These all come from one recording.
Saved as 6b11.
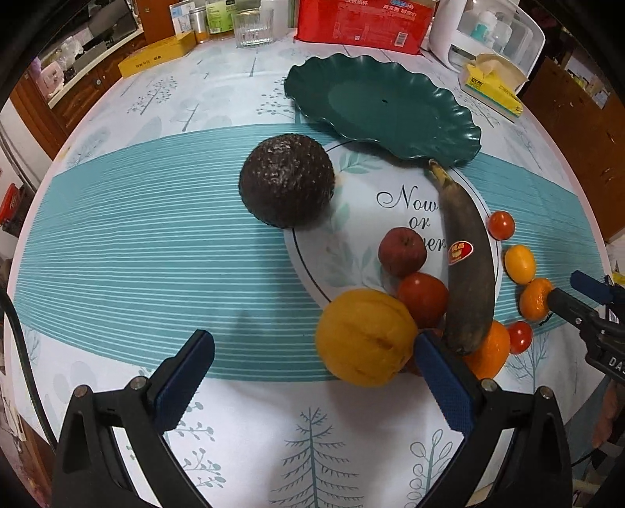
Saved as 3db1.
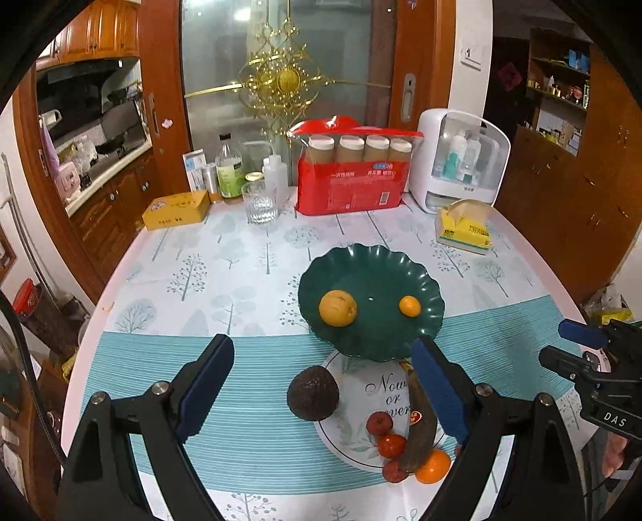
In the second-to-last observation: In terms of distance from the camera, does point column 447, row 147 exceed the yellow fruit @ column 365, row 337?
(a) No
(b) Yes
b
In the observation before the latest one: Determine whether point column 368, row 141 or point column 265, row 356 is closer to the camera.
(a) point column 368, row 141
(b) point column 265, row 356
b
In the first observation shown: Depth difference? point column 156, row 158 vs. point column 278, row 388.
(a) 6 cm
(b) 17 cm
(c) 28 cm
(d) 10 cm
a
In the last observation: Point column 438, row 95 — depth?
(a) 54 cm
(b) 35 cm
a
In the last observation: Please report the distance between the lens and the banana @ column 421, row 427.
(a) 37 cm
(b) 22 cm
b
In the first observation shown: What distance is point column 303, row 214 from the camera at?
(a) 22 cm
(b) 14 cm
b
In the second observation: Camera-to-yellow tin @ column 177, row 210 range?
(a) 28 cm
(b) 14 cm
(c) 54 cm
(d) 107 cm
c
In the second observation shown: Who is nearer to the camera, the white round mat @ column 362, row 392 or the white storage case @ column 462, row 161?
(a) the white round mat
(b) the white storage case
a
